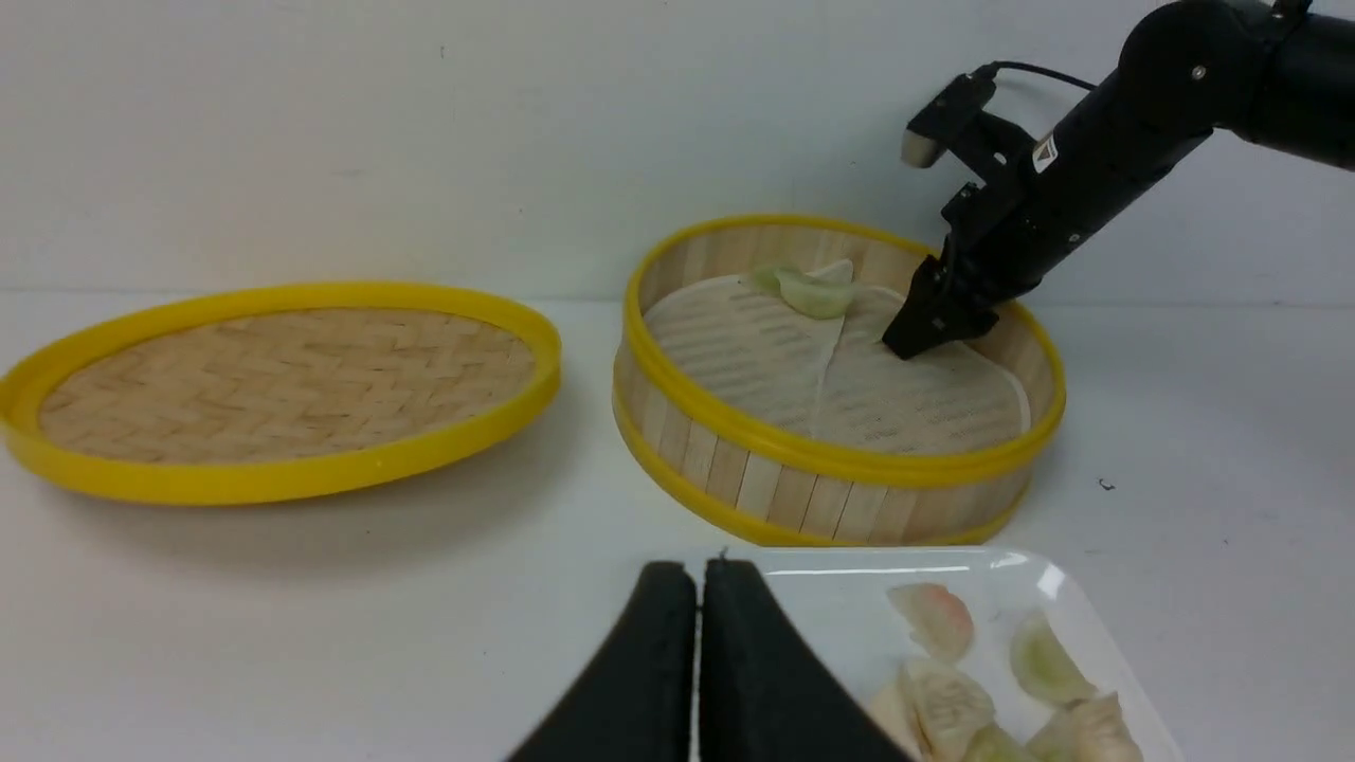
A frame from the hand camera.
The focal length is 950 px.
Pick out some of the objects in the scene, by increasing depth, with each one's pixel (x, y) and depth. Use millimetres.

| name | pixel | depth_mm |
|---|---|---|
| white tray | [836, 600] | 480 |
| round bamboo basket | [761, 483] | 489 |
| yellow-rimmed woven tray | [284, 393] | 524 |

